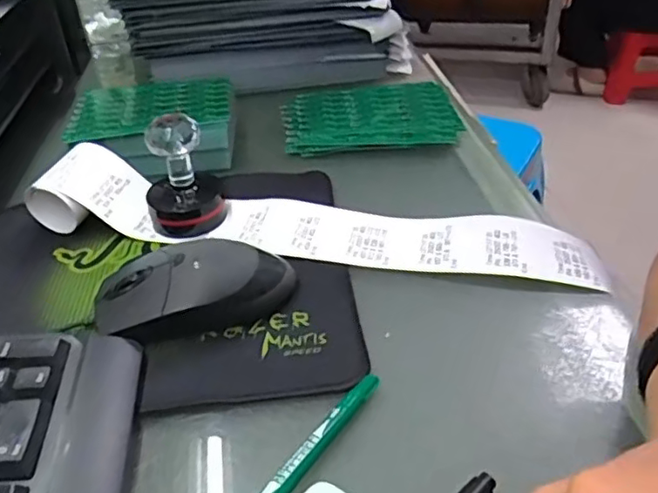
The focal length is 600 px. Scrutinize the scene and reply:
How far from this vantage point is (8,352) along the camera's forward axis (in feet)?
0.95

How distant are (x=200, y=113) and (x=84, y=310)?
0.20 meters

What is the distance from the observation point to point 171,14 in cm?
55.0

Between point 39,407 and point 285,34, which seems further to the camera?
point 285,34

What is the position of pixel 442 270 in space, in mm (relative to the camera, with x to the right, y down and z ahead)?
(68, 14, 372)

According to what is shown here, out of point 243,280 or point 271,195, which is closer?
point 243,280

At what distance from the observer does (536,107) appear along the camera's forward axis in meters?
2.12

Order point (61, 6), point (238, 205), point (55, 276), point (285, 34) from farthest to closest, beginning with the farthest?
point (61, 6)
point (285, 34)
point (238, 205)
point (55, 276)

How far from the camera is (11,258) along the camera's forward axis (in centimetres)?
40.5

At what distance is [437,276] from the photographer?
37.1cm

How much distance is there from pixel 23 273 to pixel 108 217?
6.7cm

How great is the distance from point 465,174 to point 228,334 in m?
0.23

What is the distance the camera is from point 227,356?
326 mm

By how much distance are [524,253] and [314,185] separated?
0.16 metres

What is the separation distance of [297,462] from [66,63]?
0.53m

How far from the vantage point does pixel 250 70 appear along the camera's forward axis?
23.35 inches

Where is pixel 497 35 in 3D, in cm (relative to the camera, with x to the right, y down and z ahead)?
(59.1, -75.0, 215.1)

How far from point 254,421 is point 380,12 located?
1.356 feet

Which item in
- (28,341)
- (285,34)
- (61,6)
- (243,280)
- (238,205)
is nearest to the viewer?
(28,341)

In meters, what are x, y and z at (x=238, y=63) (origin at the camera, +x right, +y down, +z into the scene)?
(-0.090, -0.182, 0.585)

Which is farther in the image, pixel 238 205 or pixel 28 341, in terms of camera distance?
pixel 238 205

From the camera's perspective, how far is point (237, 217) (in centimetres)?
42.7

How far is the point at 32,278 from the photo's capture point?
38.6 centimetres
